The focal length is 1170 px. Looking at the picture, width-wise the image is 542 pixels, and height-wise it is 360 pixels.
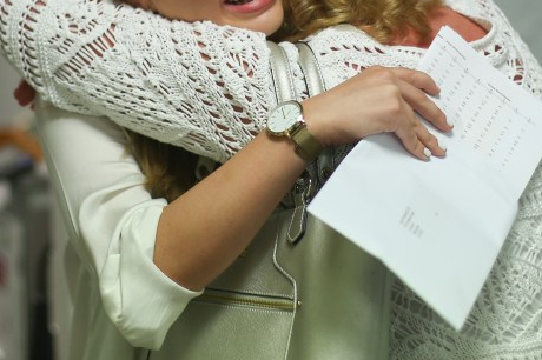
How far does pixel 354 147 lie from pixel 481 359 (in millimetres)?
275

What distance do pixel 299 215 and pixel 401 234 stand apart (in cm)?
14

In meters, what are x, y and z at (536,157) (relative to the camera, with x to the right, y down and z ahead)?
(0.28, -0.02, 1.24)

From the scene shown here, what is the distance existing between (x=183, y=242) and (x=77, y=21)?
29 centimetres

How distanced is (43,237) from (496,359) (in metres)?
1.46

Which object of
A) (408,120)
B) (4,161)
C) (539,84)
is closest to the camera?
(408,120)

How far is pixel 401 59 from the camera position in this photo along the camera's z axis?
126cm

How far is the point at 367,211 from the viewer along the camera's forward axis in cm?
109

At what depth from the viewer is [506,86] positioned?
4.19 feet

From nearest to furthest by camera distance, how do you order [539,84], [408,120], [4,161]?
1. [408,120]
2. [539,84]
3. [4,161]

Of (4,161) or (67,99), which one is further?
(4,161)

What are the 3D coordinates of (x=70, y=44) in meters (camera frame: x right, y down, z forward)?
(-0.22, -0.15, 1.27)

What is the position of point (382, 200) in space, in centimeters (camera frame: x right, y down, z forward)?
(10, 2, 110)

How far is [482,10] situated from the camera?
1374 mm

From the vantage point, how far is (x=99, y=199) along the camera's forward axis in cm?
128

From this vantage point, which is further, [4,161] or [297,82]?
[4,161]

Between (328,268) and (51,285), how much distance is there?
127 cm

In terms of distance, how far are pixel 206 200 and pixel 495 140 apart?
316 millimetres

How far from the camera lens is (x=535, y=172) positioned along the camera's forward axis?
4.28 feet

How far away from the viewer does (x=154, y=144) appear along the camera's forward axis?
136 centimetres

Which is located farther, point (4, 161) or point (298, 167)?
point (4, 161)

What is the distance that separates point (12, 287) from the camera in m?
2.60

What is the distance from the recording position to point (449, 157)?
1.19 metres
